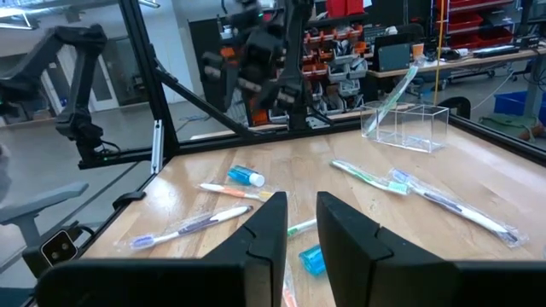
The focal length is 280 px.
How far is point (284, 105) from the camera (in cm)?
51.8
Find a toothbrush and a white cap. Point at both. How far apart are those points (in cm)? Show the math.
Toothbrush: pixel (147, 241), depth ≈ 39.7 cm
White cap: pixel (257, 179), depth ≈ 51.7 cm
Offset across the image ≈ 17.1 cm
Depth offset = 51.7 - 39.7 = 12.0 cm
Distance = sqrt(offset across the image^2 + depth offset^2) = sqrt(17.1^2 + 12.0^2) = 20.9 cm
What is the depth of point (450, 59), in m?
2.204
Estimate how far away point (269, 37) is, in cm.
46.9
